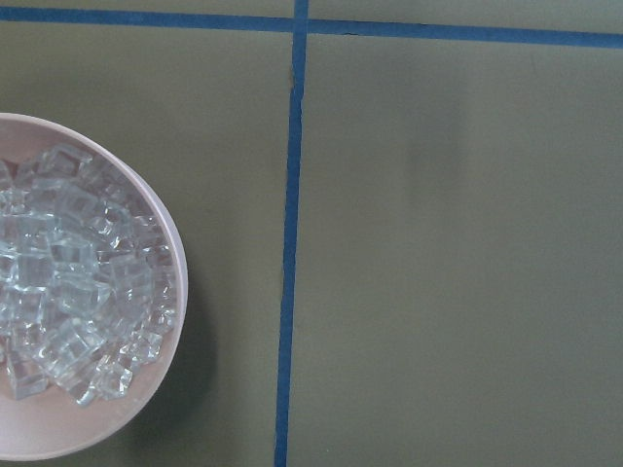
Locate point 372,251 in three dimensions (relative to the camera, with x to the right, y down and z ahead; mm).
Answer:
(46, 15, 346)

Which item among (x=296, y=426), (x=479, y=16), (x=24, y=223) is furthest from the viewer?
(x=296, y=426)

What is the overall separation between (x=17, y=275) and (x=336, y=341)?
0.750 ft

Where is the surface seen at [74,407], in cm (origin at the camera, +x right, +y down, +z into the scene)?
(-16.3, 12.0, 30.7)

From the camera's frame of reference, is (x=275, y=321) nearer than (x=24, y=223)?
No

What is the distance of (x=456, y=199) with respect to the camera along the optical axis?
34.1cm

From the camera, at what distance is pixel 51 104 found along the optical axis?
338mm

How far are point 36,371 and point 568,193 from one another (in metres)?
0.41

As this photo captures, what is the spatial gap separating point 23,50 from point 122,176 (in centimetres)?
14.8

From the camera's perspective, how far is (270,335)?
354mm

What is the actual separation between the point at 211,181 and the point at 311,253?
9.4 centimetres

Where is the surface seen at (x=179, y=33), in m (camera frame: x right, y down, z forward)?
(-0.098, -0.147, 0.332)

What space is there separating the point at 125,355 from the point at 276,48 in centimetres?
24.4

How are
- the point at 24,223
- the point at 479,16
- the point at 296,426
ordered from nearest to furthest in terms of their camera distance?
the point at 24,223 < the point at 479,16 < the point at 296,426

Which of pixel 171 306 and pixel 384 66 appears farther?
pixel 384 66

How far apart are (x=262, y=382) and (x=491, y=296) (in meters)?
0.19

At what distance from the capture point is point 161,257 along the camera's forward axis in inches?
11.74

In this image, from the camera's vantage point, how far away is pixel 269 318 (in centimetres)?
35.2

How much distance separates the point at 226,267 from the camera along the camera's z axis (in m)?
0.35

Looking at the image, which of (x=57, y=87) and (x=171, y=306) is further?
(x=57, y=87)

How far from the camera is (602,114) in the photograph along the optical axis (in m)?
0.33

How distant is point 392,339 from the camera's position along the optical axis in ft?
1.16

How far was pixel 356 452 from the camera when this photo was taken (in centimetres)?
36.2
